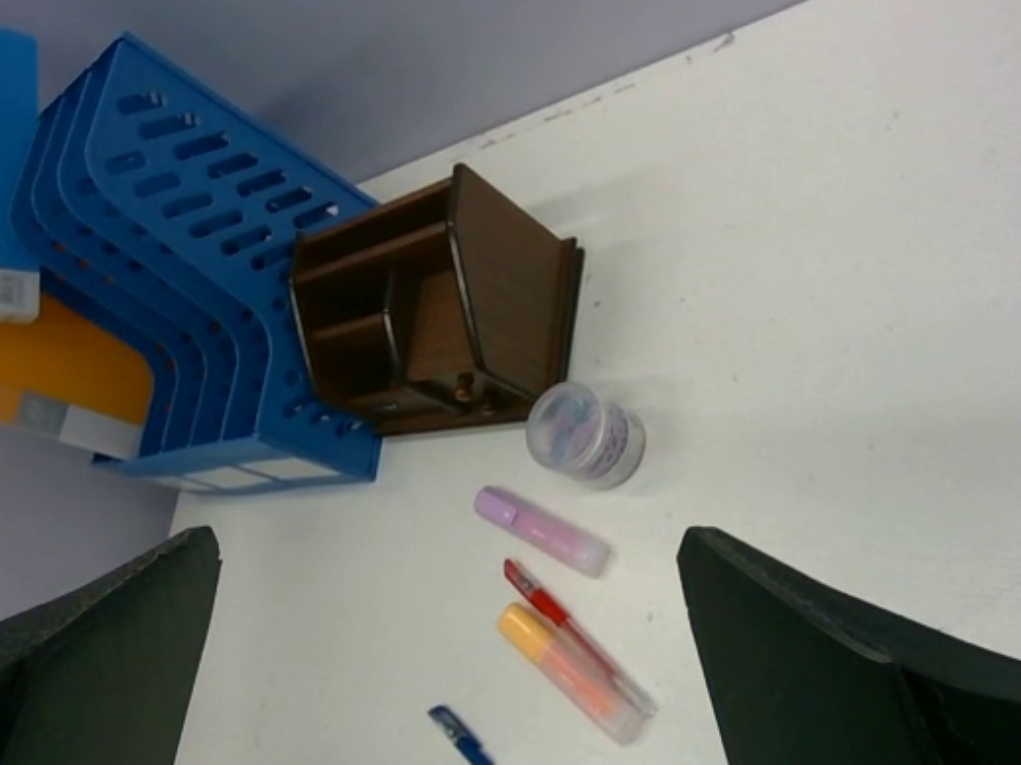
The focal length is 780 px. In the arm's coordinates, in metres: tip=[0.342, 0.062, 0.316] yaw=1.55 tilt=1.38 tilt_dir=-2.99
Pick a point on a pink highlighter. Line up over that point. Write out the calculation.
Pink highlighter: pixel (513, 513)
Where the gripper would land: (908, 694)
Offset right in the picture ≈ -0.217 m
Offset up in the picture ≈ 0.142 m
Picture right, in the arm's axes = (cos(yaw), sin(yaw)) = (cos(1.55), sin(1.55)) = (0.021, 1.000)
Picture up, in the arm's axes = (-sin(yaw), cos(yaw)) = (-1.000, 0.021)
Move = offset right · picture right + offset up · picture up = -0.217 · (0.021, 1.000) + 0.142 · (-1.000, 0.021) = (-0.147, -0.214) m
New position = tip + move = (0.342, 0.062) + (-0.147, -0.214) = (0.195, -0.152) m
Distance to move = √((-0.147)² + (-0.214)²) = 0.260 m
Already lined up (within 0.02 m)? 0.260 ≥ 0.02, so no
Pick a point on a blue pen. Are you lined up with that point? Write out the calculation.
Blue pen: pixel (456, 730)
Where the gripper would land: (908, 694)
Offset right in the picture ≈ -0.285 m
Offset up in the picture ≈ 0.004 m
Picture right, in the arm's axes = (cos(yaw), sin(yaw)) = (cos(1.55), sin(1.55)) = (0.021, 1.000)
Picture up, in the arm's axes = (-sin(yaw), cos(yaw)) = (-1.000, 0.021)
Move = offset right · picture right + offset up · picture up = -0.285 · (0.021, 1.000) + 0.004 · (-1.000, 0.021) = (-0.010, -0.285) m
New position = tip + move = (0.342, 0.062) + (-0.010, -0.285) = (0.332, -0.223) m
Distance to move = √((-0.010)² + (-0.285)²) = 0.285 m
Lined up (within 0.02 m)? 0.285 ≥ 0.02, so no
